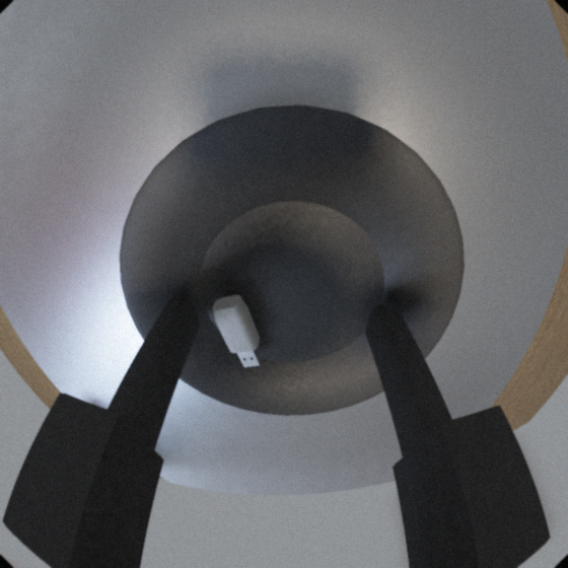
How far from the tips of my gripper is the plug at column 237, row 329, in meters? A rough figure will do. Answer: About 0.02 meters.
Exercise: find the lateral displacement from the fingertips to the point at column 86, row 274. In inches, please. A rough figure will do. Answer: 4 inches left.
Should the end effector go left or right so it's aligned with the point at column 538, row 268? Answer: Right.
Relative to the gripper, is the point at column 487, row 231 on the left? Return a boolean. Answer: False
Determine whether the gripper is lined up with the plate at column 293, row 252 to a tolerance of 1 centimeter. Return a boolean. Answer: False
